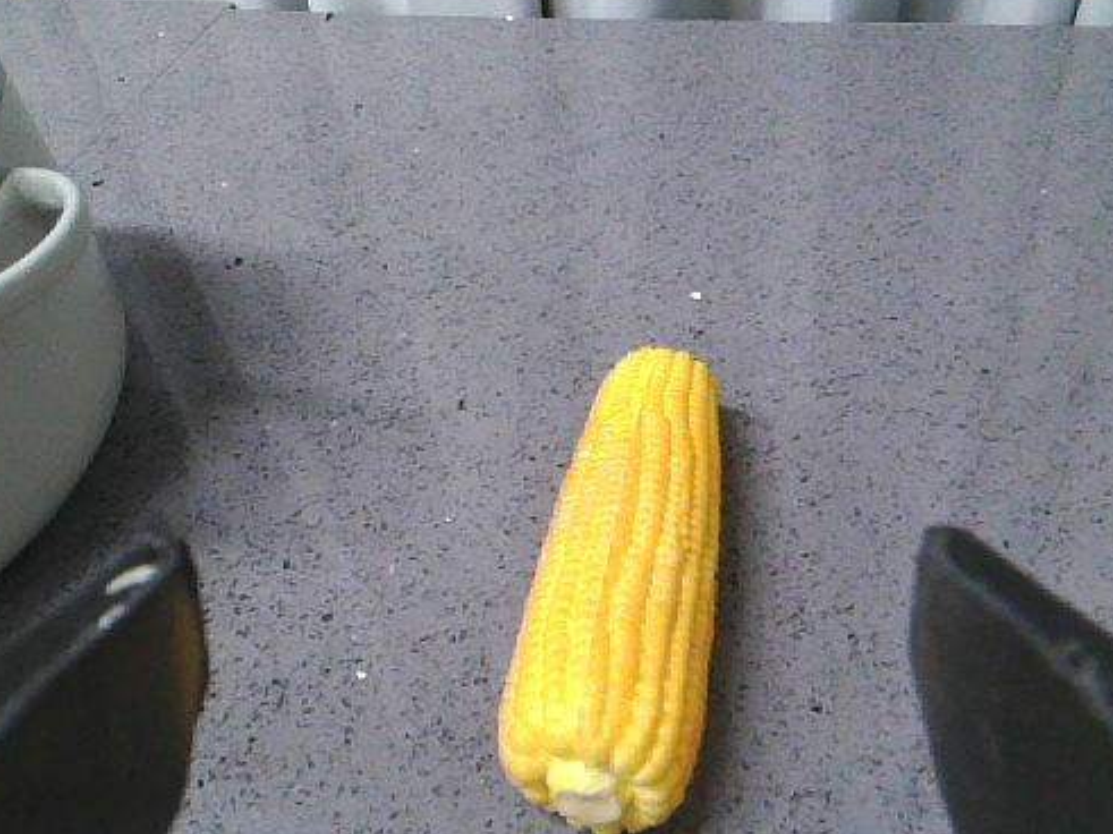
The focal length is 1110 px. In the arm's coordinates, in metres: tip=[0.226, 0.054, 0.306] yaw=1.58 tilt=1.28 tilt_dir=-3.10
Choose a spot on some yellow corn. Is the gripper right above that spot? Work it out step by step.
Yellow corn: pixel (601, 715)
Spot straight below the gripper: below the picture
Offset right in the picture ≈ -0.006 m
Offset up in the picture ≈ 0.078 m
Picture right, in the arm's axes = (cos(yaw), sin(yaw)) = (cos(1.58), sin(1.58)) = (-0.009, 1.000)
Picture up, in the arm's axes = (-sin(yaw), cos(yaw)) = (-1.000, -0.009)
Move = offset right × picture right + offset up × picture up = -0.006 × (-0.009, 1.000) + 0.078 × (-1.000, -0.009) = (-0.078, -0.007) m
Goal = tip + move = (0.226, 0.054) + (-0.078, -0.007) = (0.148, 0.047) m
Length of the move = √((-0.078)² + (-0.007)²) = 0.078 m
Lined up (within 0.02 m)? 0.078 ≥ 0.02, so no
